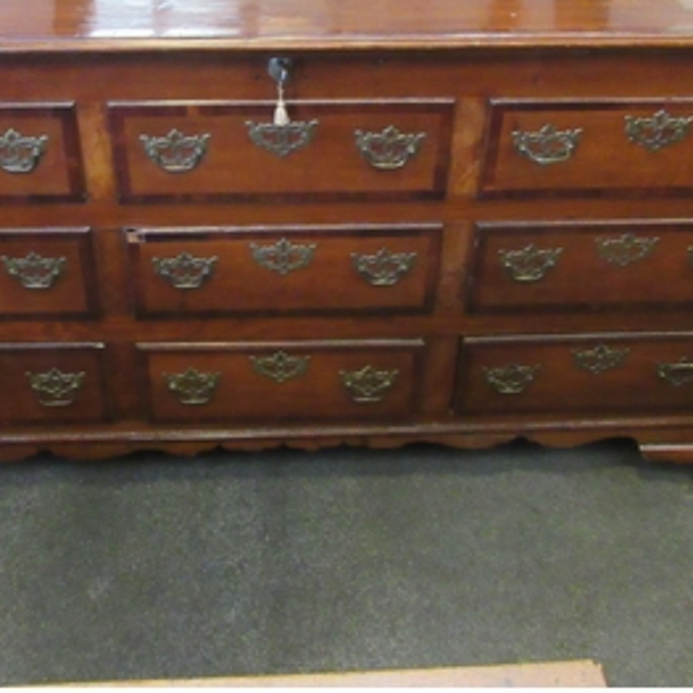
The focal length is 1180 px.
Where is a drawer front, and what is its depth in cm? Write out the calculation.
Pixel: (283, 151)
Opposite edges: (117, 151), (446, 151)
Span in the image = 446 − 117 = 329 px
Real span ≈ 49.5 cm
Depth = focal length × real span / span in the image = 1180 × 49.5 / 329 = 177.5 cm
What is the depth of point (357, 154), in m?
1.785
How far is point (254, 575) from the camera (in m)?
1.994
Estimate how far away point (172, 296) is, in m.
1.902
